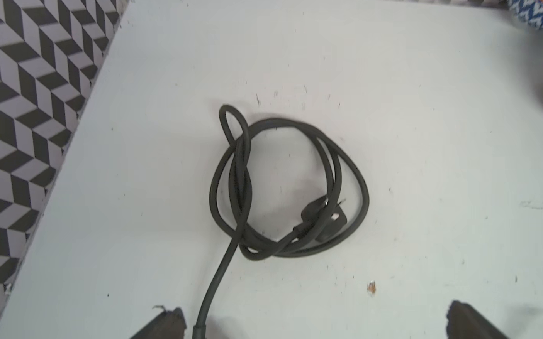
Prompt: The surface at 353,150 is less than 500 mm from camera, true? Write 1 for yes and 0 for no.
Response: 1

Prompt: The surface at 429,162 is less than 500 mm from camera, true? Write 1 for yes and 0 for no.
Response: 1

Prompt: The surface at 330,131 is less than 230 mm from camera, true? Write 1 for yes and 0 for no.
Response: 0

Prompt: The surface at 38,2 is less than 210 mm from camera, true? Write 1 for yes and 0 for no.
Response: 0

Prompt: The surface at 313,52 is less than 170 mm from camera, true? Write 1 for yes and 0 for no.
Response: 0

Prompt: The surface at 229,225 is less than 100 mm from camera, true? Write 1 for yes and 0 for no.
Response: 0

